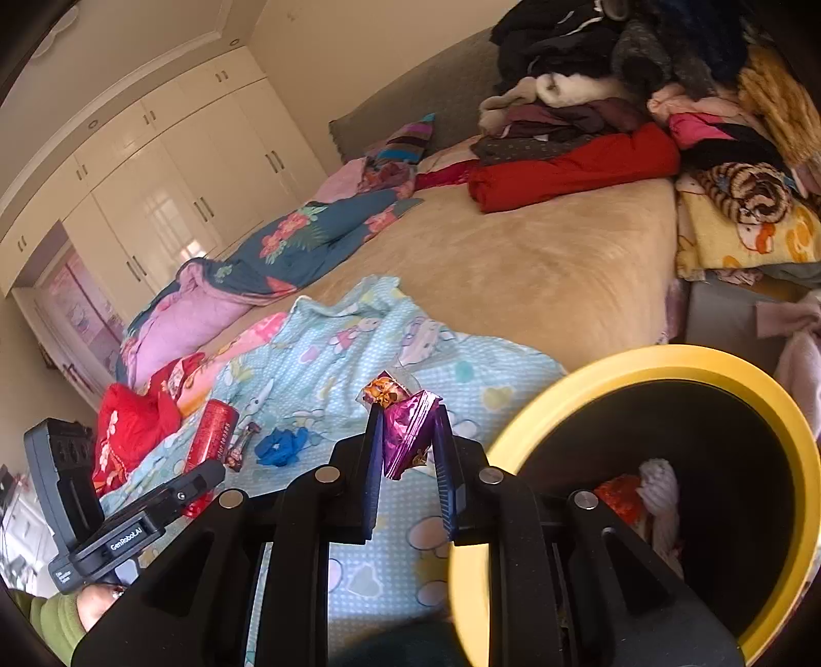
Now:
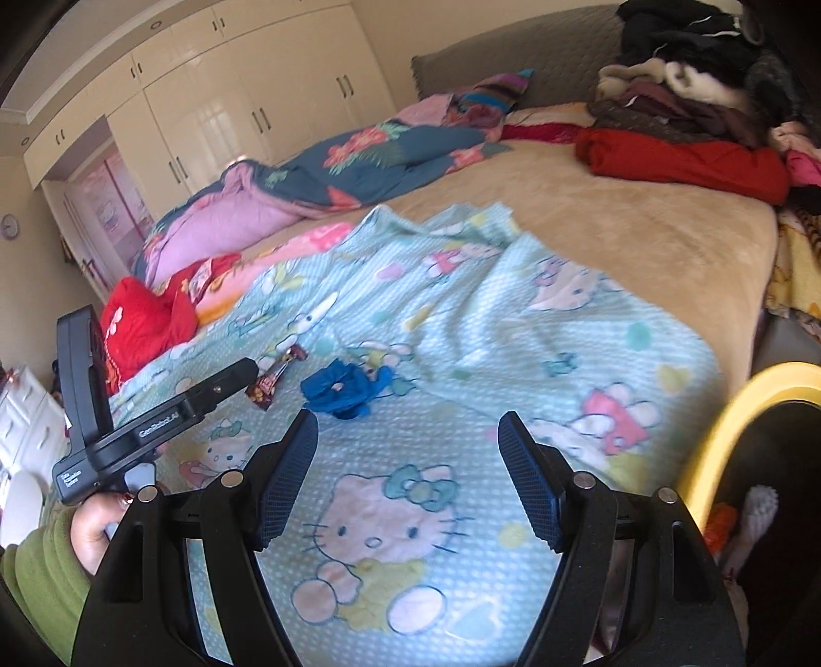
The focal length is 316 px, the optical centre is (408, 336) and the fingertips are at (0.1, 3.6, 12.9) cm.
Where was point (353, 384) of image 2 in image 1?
[283, 443]
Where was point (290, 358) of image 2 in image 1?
[249, 432]
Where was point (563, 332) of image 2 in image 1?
[412, 380]
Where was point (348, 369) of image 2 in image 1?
[283, 434]
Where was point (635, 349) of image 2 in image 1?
[462, 382]
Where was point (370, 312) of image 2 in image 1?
[297, 389]
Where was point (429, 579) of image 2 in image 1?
[331, 554]
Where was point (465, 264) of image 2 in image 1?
[358, 338]
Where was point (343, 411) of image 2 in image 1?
[281, 462]
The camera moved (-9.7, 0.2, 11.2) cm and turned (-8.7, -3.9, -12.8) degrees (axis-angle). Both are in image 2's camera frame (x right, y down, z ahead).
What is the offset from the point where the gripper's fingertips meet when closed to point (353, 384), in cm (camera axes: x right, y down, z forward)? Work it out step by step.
In image 1: (283, 443)
Lens distortion: too large to triangulate
Estimated depth ≈ 24.3 cm
Right of the camera = (x − centre x) × depth ÷ focal length = (353 − 408) × 24.3 ÷ 316 = -4.2 cm
Down from the camera = (y − centre y) × depth ÷ focal length = (384 − 336) × 24.3 ÷ 316 = 3.7 cm
Offset = (right, down, depth) − fingertips = (-4.2, 3.7, 24.3) − (0.1, 3.6, 12.9) = (-4.3, 0.1, 11.4) cm
Between the fingers? no
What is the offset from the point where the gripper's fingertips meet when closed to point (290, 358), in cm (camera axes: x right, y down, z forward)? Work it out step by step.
In image 1: (249, 432)
Lens distortion: too large to triangulate
Estimated depth ≈ 31.6 cm
Right of the camera ≈ -12.4 cm
Down from the camera ≈ 2.3 cm
Offset = (right, down, depth) − fingertips = (-12.4, 2.3, 31.6) − (0.1, 3.6, 12.9) = (-12.5, -1.3, 18.7) cm
Between the fingers? no
